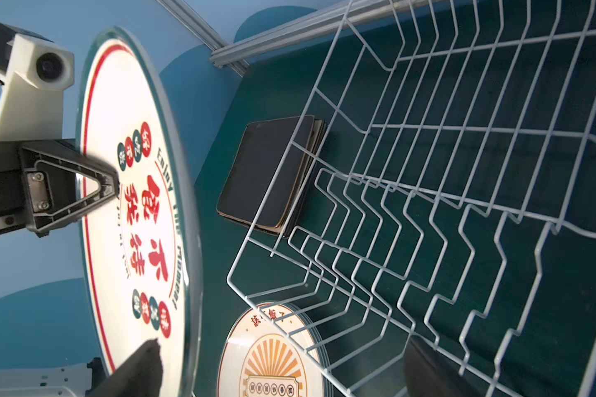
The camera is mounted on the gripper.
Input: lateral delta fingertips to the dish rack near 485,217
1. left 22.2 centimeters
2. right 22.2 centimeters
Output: 2
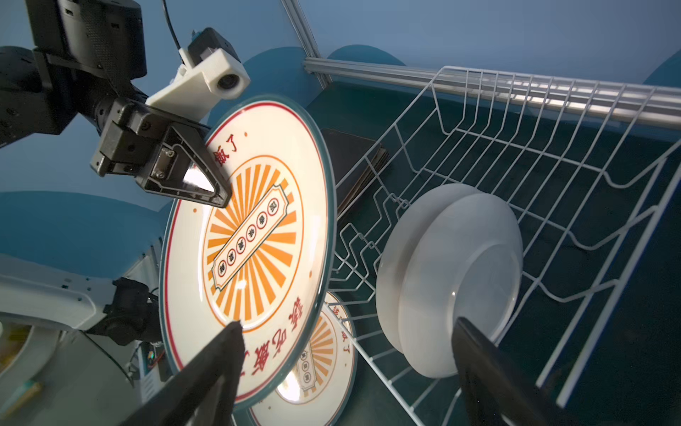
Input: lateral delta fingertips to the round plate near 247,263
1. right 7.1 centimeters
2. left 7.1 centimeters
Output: 2
